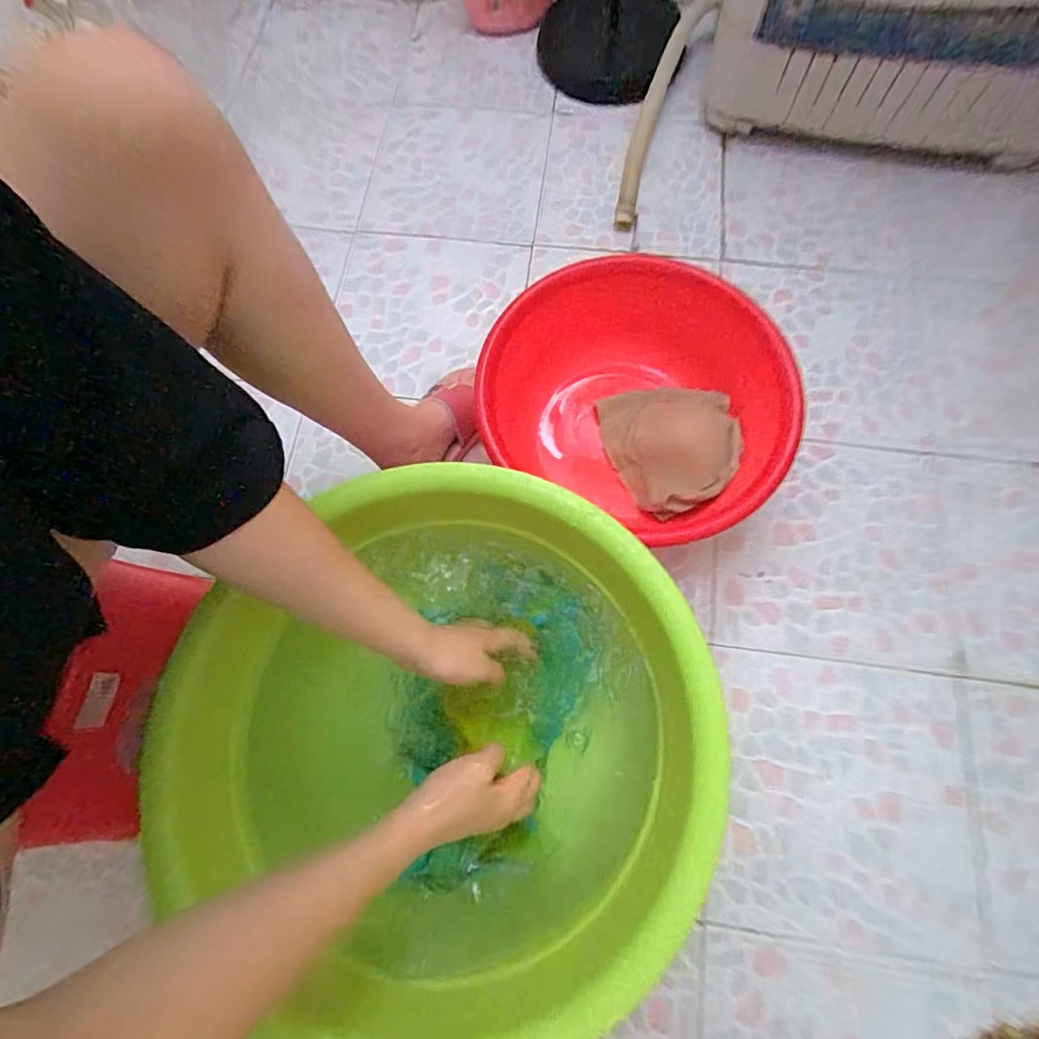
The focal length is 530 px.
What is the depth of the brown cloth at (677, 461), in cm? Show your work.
Edges: (600, 438), (742, 438)
True size ~ 19.1 cm
Apparent size = 742 - 600 = 142 px
Depth = focal length * true size / apparent size = 530 * 19.1 / 142 = 71.3 cm
